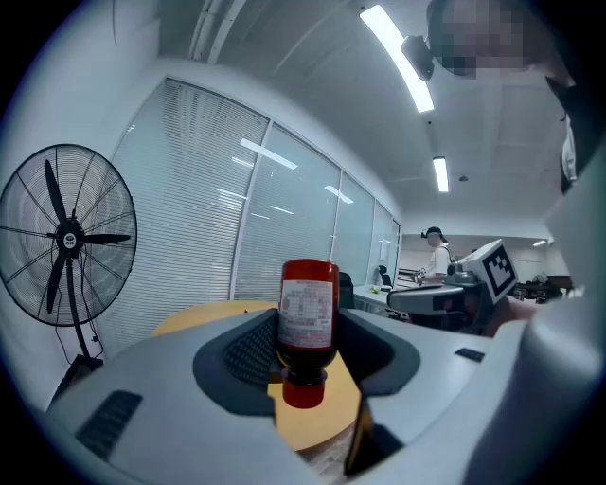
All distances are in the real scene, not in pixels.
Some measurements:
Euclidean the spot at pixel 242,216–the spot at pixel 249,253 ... 0.3 metres
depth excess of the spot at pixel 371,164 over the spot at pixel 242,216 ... 1.4 metres
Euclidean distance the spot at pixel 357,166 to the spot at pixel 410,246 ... 3.1 metres
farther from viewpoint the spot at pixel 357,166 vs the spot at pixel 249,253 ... the spot at pixel 357,166
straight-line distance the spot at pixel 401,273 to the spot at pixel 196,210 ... 4.8 metres
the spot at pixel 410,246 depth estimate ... 3.7 metres
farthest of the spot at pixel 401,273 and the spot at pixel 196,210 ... the spot at pixel 401,273
